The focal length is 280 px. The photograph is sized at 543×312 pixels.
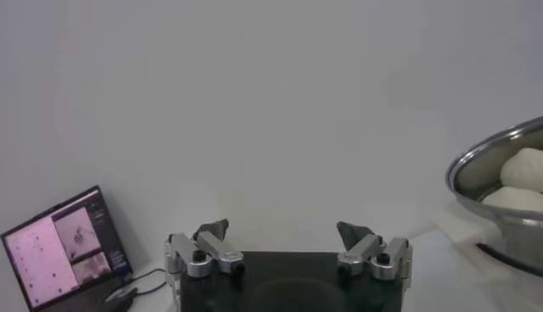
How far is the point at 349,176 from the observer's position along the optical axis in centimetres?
66.5

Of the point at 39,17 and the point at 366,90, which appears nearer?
the point at 366,90

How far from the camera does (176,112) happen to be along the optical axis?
27.41 inches

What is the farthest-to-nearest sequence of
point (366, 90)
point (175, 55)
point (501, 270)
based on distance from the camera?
point (175, 55) → point (366, 90) → point (501, 270)

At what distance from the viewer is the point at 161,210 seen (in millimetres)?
744

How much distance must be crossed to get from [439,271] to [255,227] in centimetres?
41.2

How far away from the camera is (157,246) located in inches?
30.04

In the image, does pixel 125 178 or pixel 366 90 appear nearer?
pixel 366 90

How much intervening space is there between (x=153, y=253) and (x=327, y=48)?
27.39 inches

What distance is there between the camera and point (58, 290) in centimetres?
76.7

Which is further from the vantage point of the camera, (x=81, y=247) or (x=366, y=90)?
(x=81, y=247)

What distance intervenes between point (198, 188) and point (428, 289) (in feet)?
1.798

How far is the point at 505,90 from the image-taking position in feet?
1.937

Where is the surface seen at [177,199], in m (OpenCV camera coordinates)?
(-0.251, 0.111, 0.733)

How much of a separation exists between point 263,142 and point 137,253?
1.576 feet

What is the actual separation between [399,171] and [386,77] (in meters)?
0.217

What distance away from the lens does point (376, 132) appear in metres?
0.641

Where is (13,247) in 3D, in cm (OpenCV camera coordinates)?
(-73.8, 25.8, 78.9)

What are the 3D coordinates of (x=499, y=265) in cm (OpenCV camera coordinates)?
(25.9, 12.4, 31.5)

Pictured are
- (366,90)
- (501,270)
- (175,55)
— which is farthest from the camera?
(175,55)

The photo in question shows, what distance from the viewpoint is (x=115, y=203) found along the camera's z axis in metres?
0.758

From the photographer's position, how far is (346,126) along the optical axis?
0.648m

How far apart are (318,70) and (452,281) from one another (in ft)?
1.621
